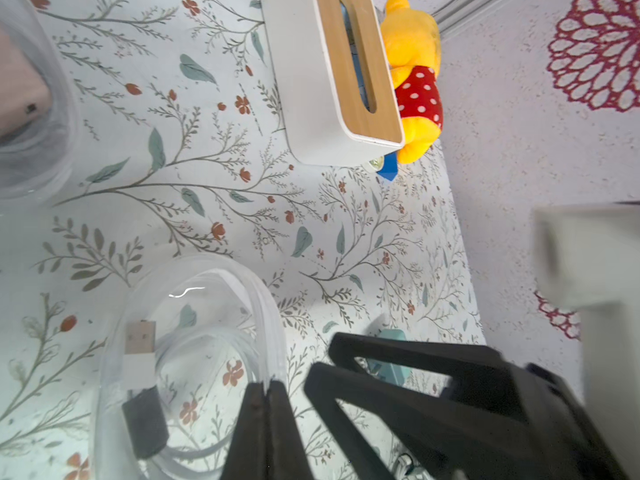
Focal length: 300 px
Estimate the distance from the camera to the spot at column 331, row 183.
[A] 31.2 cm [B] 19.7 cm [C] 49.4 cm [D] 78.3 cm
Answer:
[A] 31.2 cm
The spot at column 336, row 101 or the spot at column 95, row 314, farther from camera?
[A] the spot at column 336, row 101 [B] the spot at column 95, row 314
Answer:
[A] the spot at column 336, row 101
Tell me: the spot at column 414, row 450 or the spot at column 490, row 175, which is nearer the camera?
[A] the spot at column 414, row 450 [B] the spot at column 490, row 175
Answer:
[A] the spot at column 414, row 450
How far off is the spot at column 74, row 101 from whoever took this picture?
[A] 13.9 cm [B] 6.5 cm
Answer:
[A] 13.9 cm
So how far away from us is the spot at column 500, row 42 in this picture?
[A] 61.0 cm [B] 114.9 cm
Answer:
[A] 61.0 cm
